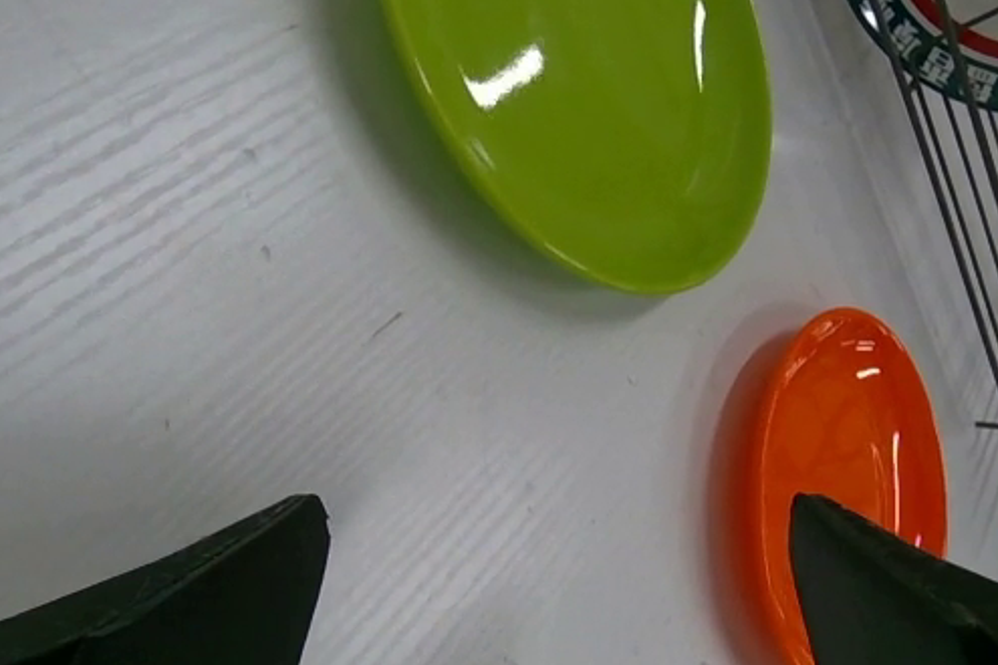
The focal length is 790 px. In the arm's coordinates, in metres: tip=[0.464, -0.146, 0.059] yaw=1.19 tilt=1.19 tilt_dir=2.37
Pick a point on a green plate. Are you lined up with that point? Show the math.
Green plate: pixel (587, 63)
Going straight down, the gripper lands at: (423, 518)
Offset right in the image ≈ 0.045 m
Offset up in the image ≈ 0.128 m
Image right, in the arm's axes = (cos(yaw), sin(yaw)) = (cos(1.19), sin(1.19)) = (0.372, 0.928)
Image up, in the arm's axes = (-sin(yaw), cos(yaw)) = (-0.928, 0.372)
Move = offset right * image right + offset up * image up = 0.045 * (0.372, 0.928) + 0.128 * (-0.928, 0.372) = (-0.102, 0.089) m
Goal = tip + move = (0.464, -0.146) + (-0.102, 0.089) = (0.362, -0.057) m
Distance to move = sqrt((-0.102)^2 + 0.089^2) = 0.135 m
Lined up (within 0.02 m)? 0.135 >= 0.02, so no
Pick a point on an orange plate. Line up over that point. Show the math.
Orange plate: pixel (847, 434)
Going straight down, the gripper lands at: (423, 518)
Offset right in the image ≈ 0.193 m
Offset up in the image ≈ 0.035 m
Image right, in the arm's axes = (cos(yaw), sin(yaw)) = (cos(1.19), sin(1.19)) = (0.372, 0.928)
Image up, in the arm's axes = (-sin(yaw), cos(yaw)) = (-0.928, 0.372)
Move = offset right * image right + offset up * image up = 0.193 * (0.372, 0.928) + 0.035 * (-0.928, 0.372) = (0.039, 0.192) m
Goal = tip + move = (0.464, -0.146) + (0.039, 0.192) = (0.503, 0.046) m
Distance to move = sqrt(0.039^2 + 0.192^2) = 0.196 m
Lined up already (within 0.02 m)? 0.196 >= 0.02, so no
